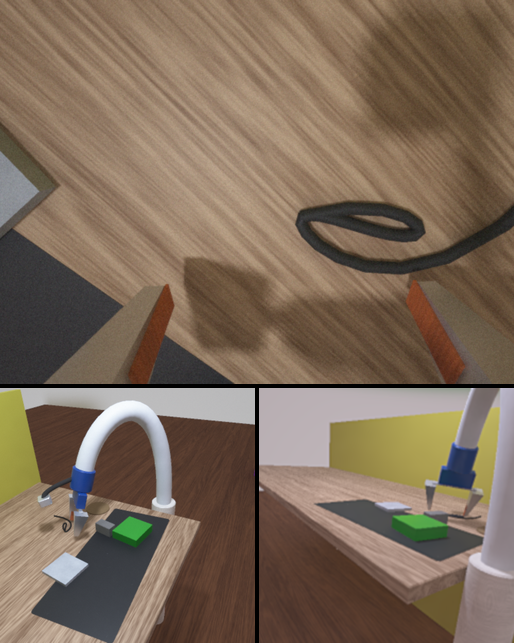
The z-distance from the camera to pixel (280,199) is 12 cm.
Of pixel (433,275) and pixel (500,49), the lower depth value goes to pixel (500,49).
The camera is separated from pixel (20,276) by 15 cm.
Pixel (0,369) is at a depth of 17 cm.
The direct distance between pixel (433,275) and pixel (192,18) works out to 15 cm.
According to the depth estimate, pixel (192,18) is 11 cm from the camera.
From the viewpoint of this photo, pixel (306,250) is 13 cm away.
